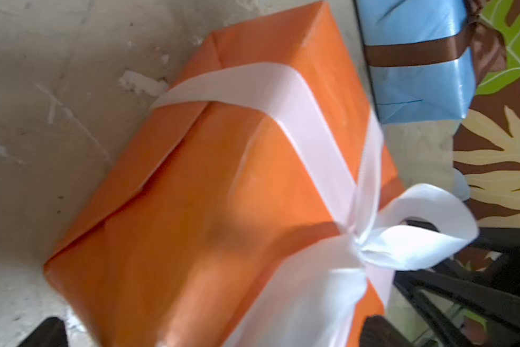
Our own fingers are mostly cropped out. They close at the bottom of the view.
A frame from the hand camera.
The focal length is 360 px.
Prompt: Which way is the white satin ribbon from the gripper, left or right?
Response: right

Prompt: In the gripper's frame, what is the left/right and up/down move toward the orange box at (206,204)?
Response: 0.004m left / 0.026m up

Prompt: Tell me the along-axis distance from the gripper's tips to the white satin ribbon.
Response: 0.013m

